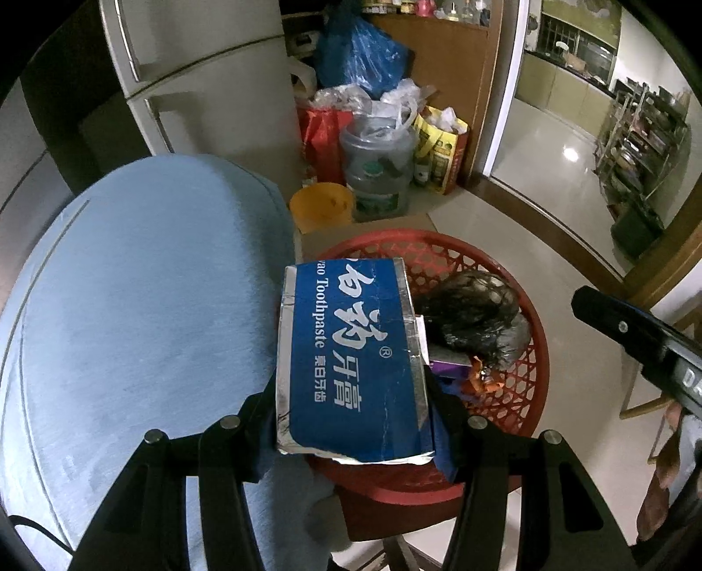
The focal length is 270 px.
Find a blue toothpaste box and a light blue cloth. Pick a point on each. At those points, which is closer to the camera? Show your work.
Blue toothpaste box: pixel (351, 356), depth ~ 9.8 cm
Light blue cloth: pixel (131, 286), depth ~ 18.5 cm
Compare the depths: 9.8 < 18.5
Answer: blue toothpaste box
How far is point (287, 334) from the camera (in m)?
0.102
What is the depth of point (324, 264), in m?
0.120
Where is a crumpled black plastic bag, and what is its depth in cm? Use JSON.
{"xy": [474, 316], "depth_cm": 20.2}
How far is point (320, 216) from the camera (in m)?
0.843
